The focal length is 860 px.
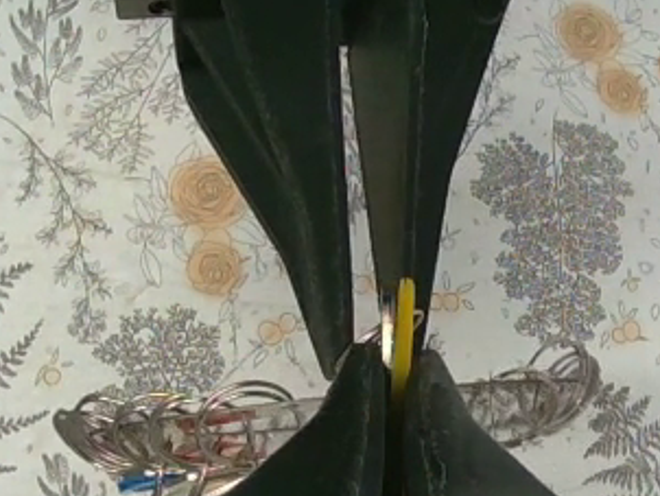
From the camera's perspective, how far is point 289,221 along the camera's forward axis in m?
0.182

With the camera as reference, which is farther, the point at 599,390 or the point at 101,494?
the point at 599,390

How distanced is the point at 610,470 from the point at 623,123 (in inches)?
7.61

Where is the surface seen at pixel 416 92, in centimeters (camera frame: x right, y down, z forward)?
(1.5, -2.7, 15.1)

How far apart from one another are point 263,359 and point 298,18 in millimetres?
291

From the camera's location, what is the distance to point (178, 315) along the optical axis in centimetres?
41.9

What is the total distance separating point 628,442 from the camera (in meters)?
0.412

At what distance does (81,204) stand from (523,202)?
22.6 cm

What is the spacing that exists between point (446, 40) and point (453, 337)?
0.290 m

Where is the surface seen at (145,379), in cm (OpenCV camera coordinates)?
(-8.6, 6.1, 40.8)

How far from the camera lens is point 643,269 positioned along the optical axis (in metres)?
0.443

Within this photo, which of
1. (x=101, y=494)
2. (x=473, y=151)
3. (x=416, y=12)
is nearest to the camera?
(x=416, y=12)

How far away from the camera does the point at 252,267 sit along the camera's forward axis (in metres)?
0.430

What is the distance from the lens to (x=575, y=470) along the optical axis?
40.6 centimetres

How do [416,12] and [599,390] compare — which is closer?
[416,12]

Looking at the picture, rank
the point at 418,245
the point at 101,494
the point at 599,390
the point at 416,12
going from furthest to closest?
1. the point at 599,390
2. the point at 101,494
3. the point at 418,245
4. the point at 416,12

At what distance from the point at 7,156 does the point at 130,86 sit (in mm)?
70

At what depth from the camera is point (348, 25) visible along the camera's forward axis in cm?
18.5

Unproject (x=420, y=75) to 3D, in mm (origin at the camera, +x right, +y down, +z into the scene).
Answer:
(16, -30, 149)

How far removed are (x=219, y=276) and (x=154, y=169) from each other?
0.217 feet

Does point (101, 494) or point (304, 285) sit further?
point (101, 494)

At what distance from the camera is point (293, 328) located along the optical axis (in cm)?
42.1

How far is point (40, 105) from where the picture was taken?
45.1cm
